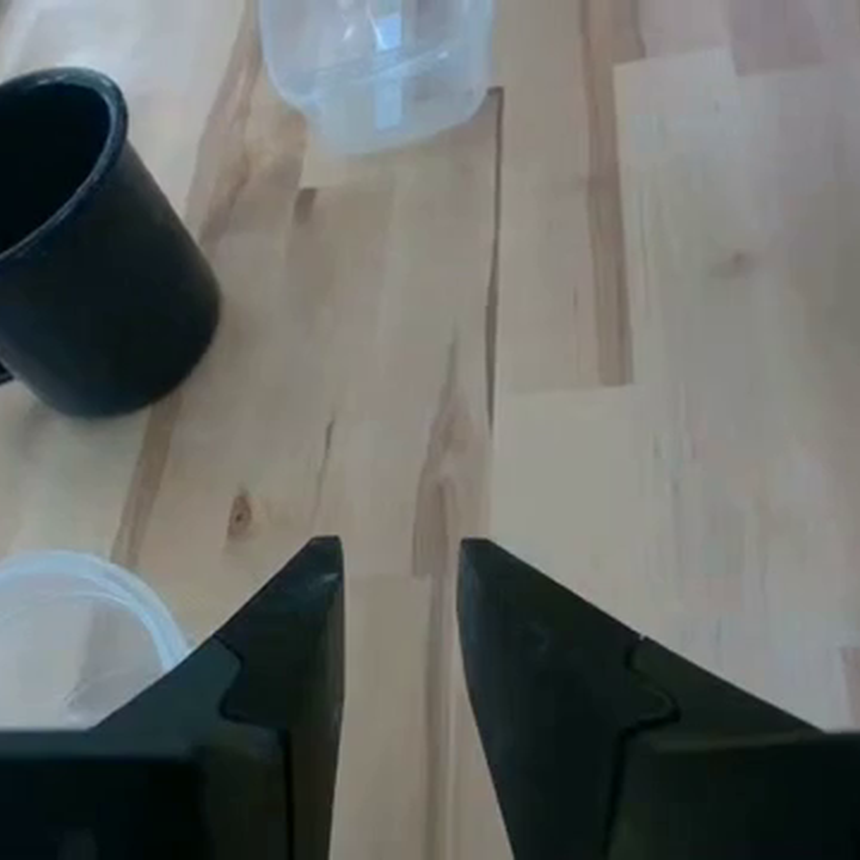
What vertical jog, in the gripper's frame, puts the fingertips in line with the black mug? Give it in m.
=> up: 0.017
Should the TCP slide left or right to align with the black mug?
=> left
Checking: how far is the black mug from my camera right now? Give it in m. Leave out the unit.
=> 0.243
